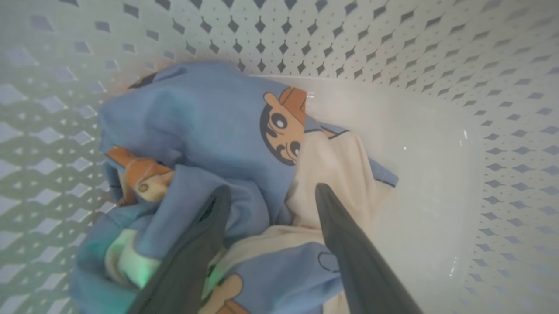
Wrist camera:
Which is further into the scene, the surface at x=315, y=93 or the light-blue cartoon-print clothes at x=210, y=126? the surface at x=315, y=93
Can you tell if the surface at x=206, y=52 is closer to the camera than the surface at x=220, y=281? no
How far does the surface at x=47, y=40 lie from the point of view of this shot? 62 millimeters
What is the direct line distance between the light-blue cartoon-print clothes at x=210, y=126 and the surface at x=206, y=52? 36 millimeters
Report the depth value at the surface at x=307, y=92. 125 millimeters
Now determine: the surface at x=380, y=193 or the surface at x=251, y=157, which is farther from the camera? the surface at x=380, y=193
